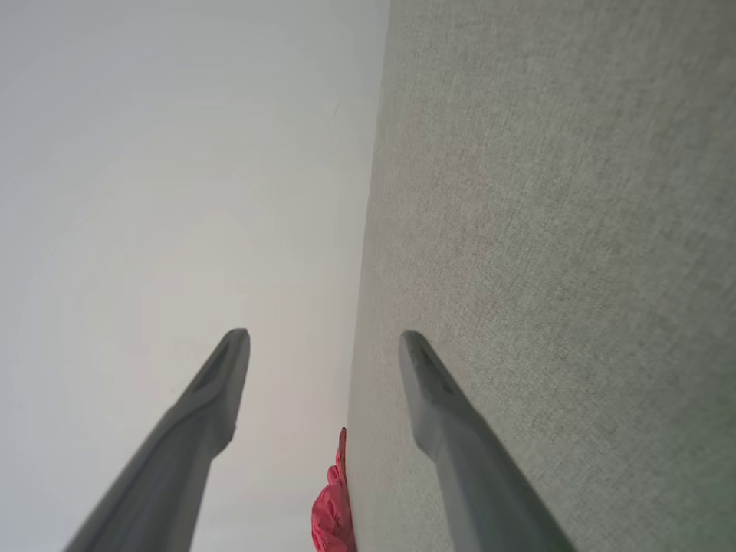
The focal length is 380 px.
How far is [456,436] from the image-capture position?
7.7 centimetres

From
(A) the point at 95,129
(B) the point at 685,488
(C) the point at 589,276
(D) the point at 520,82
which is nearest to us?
(B) the point at 685,488

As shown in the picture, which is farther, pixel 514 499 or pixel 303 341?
pixel 303 341

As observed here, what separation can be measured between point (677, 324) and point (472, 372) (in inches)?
3.99

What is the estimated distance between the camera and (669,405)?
10.7 centimetres

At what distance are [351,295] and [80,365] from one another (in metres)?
0.51

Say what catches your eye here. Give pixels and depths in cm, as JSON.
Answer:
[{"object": "garment", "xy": [332, 509], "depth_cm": 56.9}]

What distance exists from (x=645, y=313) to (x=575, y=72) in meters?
0.08

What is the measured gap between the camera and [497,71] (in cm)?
16.6

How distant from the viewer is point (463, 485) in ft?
0.23

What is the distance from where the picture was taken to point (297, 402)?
79.4 cm

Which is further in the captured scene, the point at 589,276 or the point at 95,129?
the point at 95,129

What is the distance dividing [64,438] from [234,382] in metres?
0.91

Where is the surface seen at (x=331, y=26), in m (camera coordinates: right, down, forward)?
(-0.045, -0.313, 0.470)

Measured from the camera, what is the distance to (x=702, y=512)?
0.10 meters

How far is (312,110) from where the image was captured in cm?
51.5

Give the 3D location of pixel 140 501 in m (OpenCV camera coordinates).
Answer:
(-0.038, 0.038, 0.059)

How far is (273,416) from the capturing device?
0.80 m
